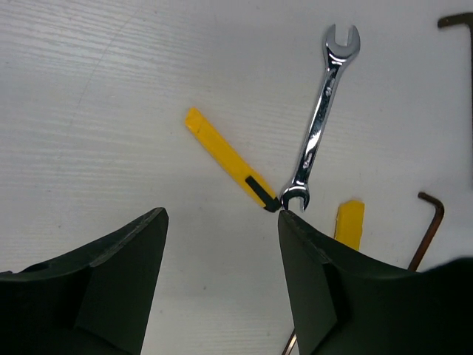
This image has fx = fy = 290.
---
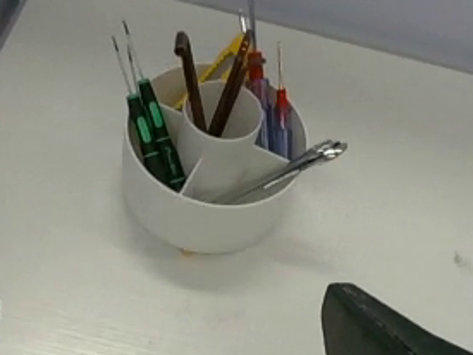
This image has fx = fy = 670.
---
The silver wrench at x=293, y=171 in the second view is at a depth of 520 mm.
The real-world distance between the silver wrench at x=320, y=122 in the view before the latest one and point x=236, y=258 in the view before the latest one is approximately 127 mm.
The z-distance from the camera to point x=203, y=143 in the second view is 506 mm.
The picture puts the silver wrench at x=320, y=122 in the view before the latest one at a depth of 225 mm.
